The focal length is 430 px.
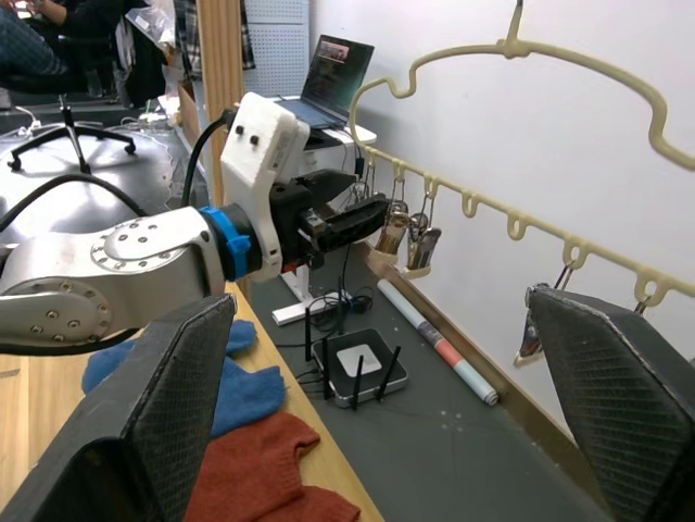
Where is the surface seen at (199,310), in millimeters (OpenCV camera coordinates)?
(-31, 11, 89)

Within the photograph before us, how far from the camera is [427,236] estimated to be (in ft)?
0.964

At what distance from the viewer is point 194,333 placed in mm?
81

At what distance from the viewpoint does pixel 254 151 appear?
246 mm

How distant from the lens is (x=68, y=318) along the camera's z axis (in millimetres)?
221

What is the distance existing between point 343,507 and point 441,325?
1069 millimetres

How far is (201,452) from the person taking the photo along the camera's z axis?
8.2 cm

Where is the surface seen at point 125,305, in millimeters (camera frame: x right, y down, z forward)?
(-123, 26, 233)

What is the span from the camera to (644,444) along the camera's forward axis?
6.6cm

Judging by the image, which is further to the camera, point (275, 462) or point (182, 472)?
point (275, 462)

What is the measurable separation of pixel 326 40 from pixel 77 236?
4.546ft

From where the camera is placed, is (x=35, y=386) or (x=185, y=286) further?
(x=35, y=386)

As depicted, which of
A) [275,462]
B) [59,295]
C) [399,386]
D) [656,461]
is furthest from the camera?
[399,386]

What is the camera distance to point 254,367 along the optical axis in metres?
0.474

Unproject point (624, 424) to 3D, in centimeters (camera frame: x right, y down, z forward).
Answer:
(4.7, 2.8, 7.0)

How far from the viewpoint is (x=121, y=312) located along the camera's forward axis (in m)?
0.235

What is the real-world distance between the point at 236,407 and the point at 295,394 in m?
0.063

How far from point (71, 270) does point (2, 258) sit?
47 mm

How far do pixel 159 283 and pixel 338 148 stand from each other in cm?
101.2

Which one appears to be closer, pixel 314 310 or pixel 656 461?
pixel 656 461

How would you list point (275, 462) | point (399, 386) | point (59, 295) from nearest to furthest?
point (59, 295)
point (275, 462)
point (399, 386)

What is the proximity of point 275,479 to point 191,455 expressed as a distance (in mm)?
322

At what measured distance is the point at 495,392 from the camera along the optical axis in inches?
45.25
